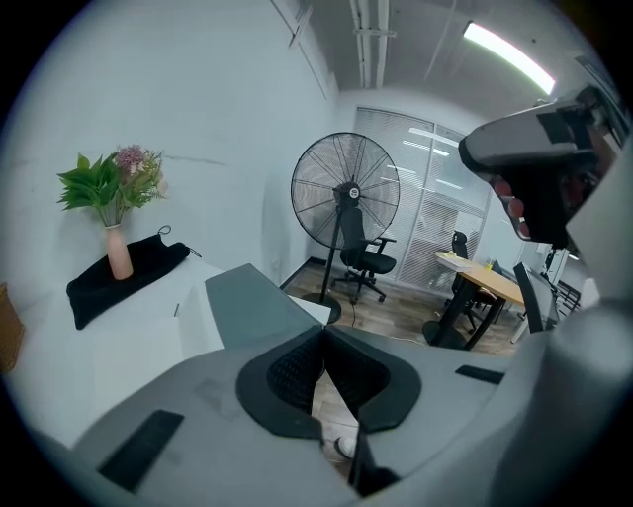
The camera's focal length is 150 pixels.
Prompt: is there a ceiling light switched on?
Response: Yes, a ceiling light is on at the upper right.

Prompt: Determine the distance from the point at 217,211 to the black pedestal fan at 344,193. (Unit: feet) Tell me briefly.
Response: Around 2.4 ft, point to point.

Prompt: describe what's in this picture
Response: A fisheye view of an office with a vase of flowers on a black cloth bag at left, a large standing fan, office chairs and desks behind, and grey gripper parts in the foreground.

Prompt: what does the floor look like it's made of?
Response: It looks like wood or wood-effect planks.

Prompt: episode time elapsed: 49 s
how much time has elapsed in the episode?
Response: 49 s

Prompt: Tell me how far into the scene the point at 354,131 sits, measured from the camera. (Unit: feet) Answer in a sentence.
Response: I'd say 5.3 ft.

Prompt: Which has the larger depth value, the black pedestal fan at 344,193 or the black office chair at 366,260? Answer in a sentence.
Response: The black office chair is the farther one.

